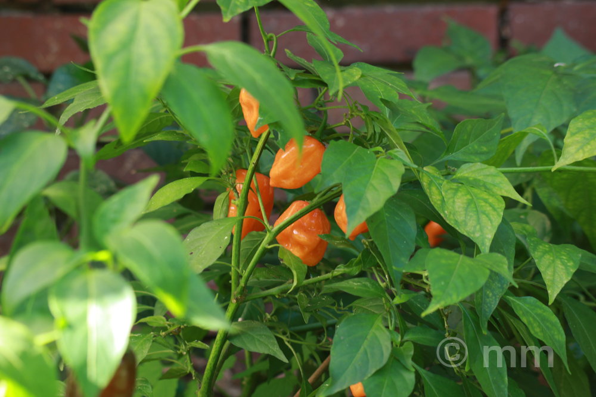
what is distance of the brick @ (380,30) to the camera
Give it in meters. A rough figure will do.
0.52 m

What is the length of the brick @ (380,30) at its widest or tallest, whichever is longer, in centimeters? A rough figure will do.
20 cm

